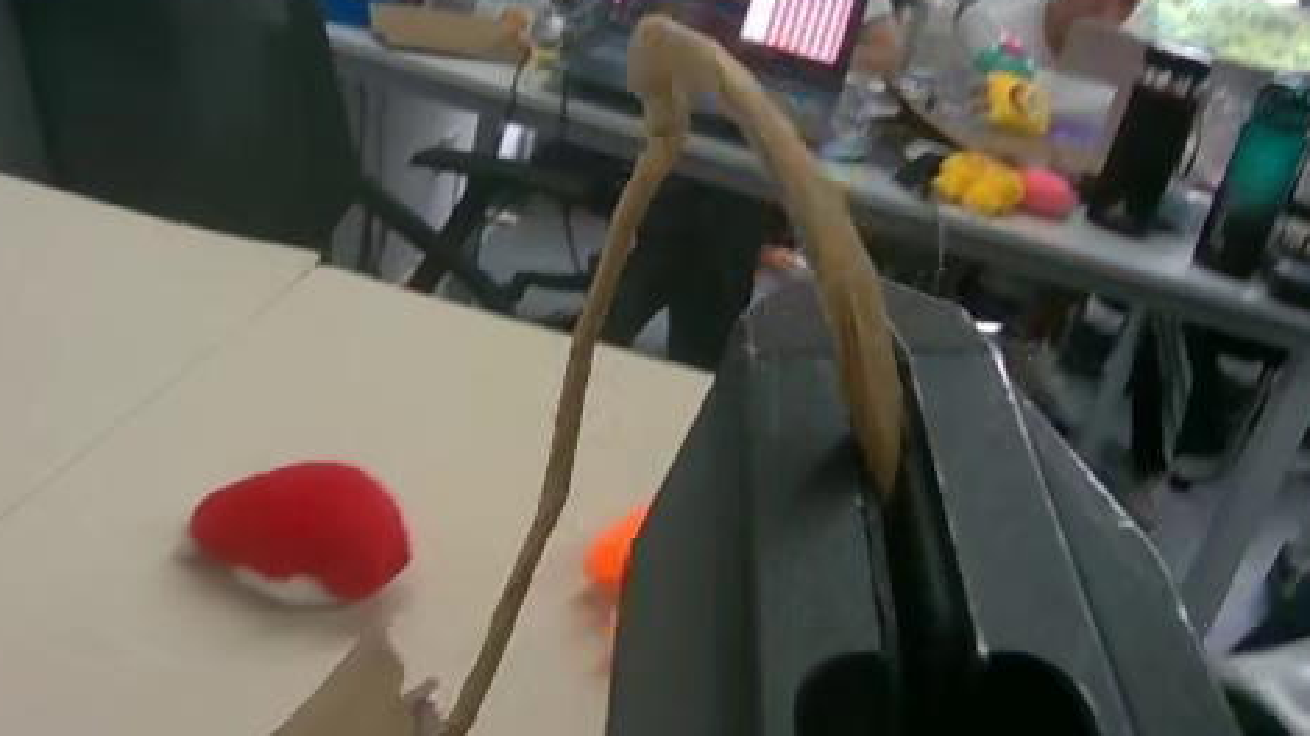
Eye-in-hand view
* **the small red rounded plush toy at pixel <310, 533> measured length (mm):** 90
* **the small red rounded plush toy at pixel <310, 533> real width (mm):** 56
